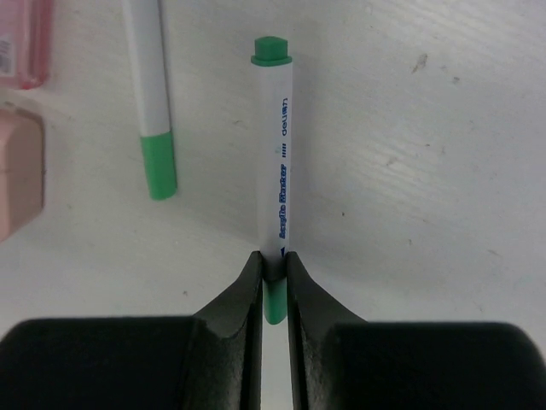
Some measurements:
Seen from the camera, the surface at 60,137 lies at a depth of 15 cm.
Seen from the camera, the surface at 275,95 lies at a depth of 10 cm.
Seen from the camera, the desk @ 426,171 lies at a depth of 14 cm.
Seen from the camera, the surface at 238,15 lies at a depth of 12 cm.
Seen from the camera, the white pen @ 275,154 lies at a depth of 12 cm.
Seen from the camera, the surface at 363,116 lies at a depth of 13 cm.
